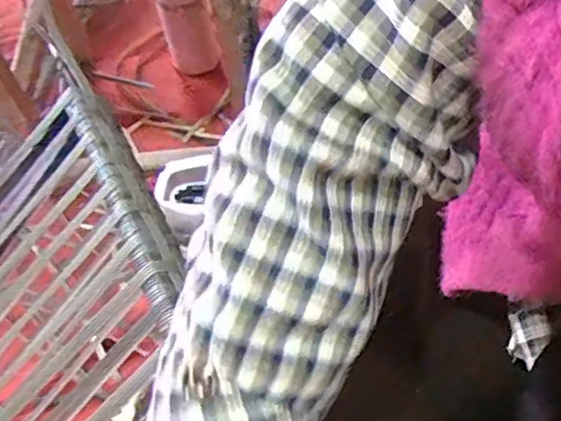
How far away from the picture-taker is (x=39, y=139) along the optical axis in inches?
21.00

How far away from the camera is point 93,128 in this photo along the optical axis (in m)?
0.488

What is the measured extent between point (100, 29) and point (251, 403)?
116.6 centimetres

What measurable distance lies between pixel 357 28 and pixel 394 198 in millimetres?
75

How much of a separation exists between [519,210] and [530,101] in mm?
156

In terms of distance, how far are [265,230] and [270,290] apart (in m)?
0.023

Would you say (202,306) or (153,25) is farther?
(153,25)

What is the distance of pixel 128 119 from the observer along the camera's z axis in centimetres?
108.0

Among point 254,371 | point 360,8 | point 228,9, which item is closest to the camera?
point 360,8

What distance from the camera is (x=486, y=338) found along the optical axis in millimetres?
347

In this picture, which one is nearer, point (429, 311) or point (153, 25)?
point (429, 311)

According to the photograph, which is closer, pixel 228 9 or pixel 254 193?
pixel 254 193

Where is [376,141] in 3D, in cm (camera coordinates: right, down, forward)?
(3.8, -2.7, 24.0)

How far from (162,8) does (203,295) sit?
920 mm

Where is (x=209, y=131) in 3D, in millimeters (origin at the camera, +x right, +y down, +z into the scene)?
(-112, -131, 1068)

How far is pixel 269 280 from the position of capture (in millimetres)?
238

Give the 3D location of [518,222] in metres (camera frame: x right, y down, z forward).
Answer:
(0.129, 0.007, 0.319)

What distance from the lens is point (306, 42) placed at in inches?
8.82

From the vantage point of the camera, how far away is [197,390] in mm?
240

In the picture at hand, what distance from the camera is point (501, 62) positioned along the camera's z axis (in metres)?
0.190

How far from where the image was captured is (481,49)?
0.197 meters

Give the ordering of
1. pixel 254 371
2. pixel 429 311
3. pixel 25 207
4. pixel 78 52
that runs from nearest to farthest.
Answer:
pixel 254 371 < pixel 429 311 < pixel 25 207 < pixel 78 52

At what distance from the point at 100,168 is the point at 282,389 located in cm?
26.8
